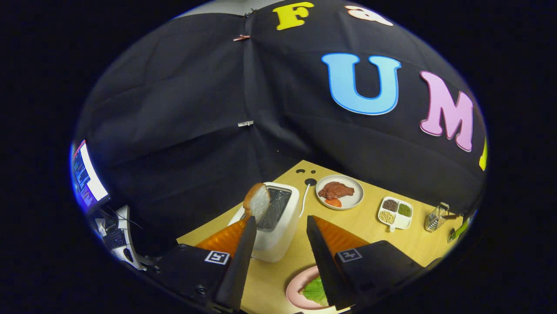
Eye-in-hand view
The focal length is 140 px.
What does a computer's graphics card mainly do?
It produces the images that are shown on the screen.
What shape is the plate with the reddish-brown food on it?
The plate is round.
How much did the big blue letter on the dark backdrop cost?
I can't tell its price from the photo.
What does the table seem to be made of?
Light-coloured wood
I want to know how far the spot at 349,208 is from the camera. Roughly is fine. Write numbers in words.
forty-four centimetres
